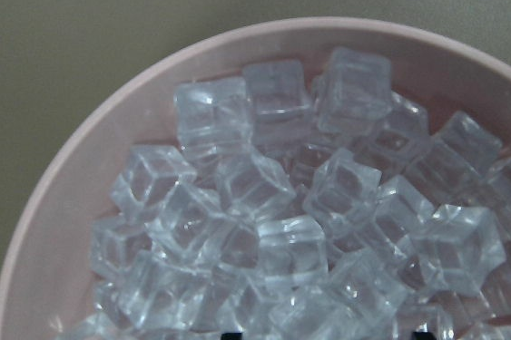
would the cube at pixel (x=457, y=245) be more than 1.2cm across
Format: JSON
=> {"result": true}
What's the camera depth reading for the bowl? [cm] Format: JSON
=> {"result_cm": 13.4}
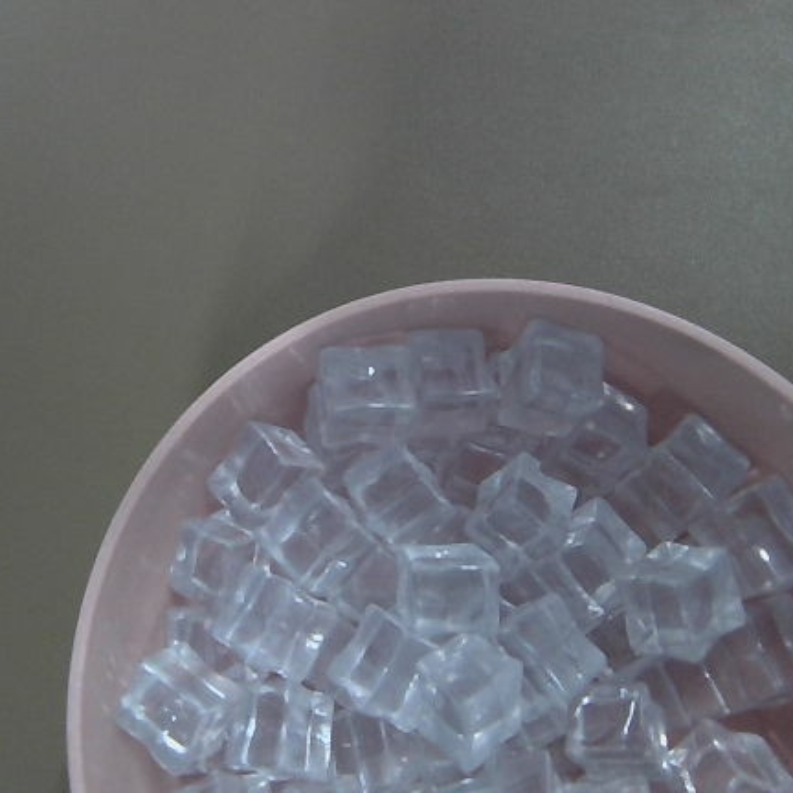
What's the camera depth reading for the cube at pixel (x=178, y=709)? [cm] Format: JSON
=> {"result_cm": 22.1}
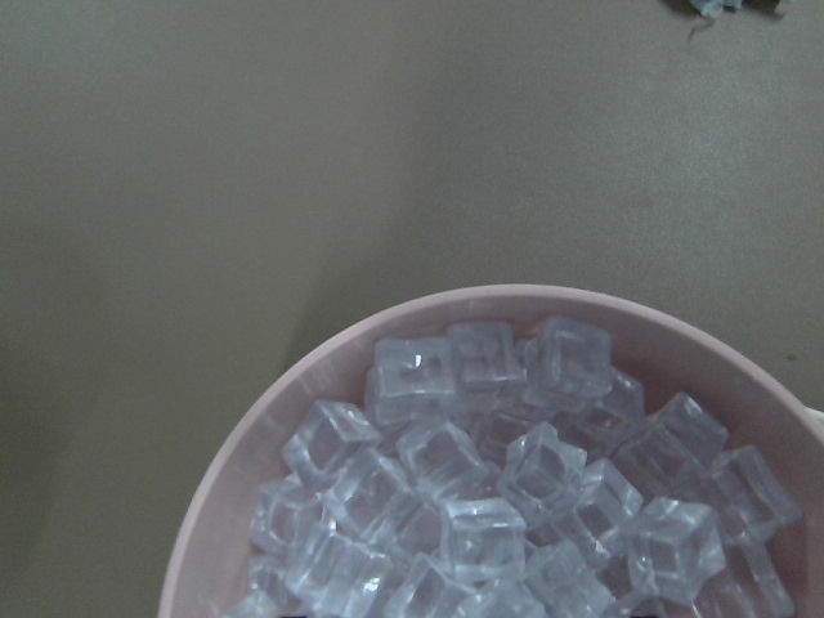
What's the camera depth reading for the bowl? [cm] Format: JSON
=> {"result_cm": 17.7}
